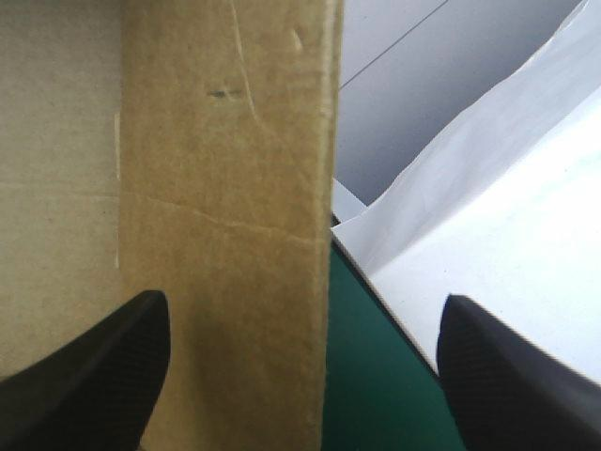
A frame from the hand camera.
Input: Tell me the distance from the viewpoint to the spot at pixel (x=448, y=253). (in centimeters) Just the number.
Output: 35.5
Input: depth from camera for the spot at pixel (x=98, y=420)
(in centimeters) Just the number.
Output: 8.3
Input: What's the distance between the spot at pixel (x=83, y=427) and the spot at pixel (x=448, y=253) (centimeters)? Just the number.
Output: 31.5
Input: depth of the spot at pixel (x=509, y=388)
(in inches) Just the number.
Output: 3.4
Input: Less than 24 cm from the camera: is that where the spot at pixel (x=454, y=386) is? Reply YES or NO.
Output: YES
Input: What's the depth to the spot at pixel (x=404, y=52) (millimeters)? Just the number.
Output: 667
